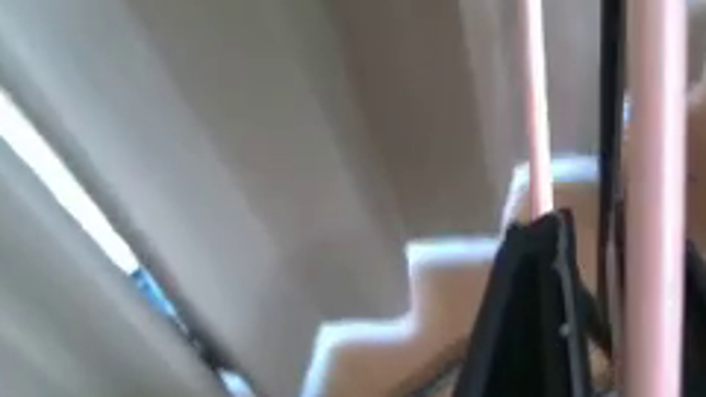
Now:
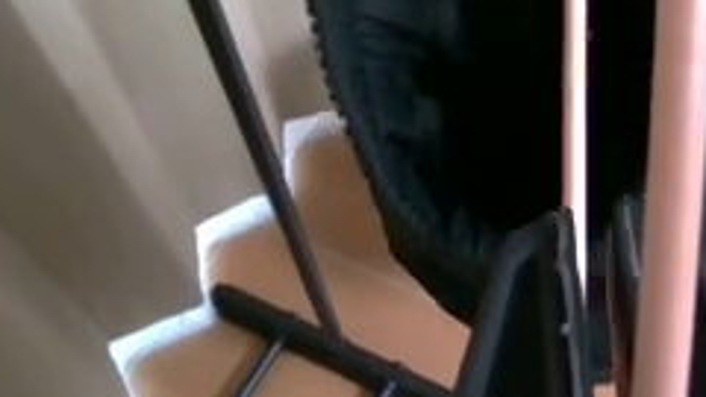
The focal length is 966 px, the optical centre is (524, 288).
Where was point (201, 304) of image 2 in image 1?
[495, 236]
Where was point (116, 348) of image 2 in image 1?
[413, 249]
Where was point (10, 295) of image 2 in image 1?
[351, 177]
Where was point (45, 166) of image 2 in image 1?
[418, 74]
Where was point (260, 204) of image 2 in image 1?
[579, 162]
